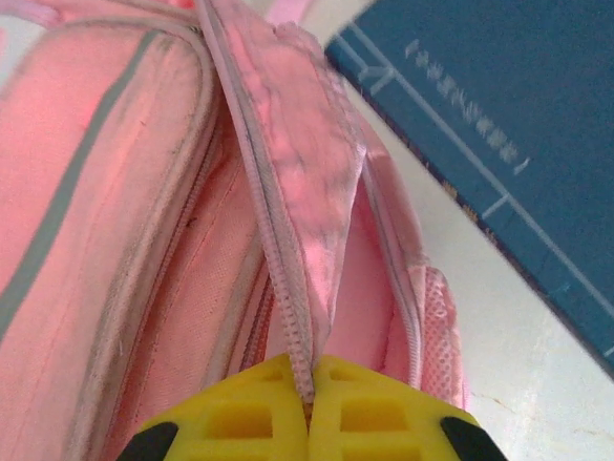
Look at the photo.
Give me the range from the camera to point (334, 45). Report lengths in inches. A rough figure will do.
Answer: 5 in
How far is it from point (481, 16) over to point (211, 227) in inches? A rough figure will do.
Answer: 5 in
How far does point (474, 82) sit from point (566, 243) in inches? A rough figure will do.
Answer: 2 in
How far is point (566, 243) from where the picture was taken in inches? A rough figure will do.
Answer: 5 in
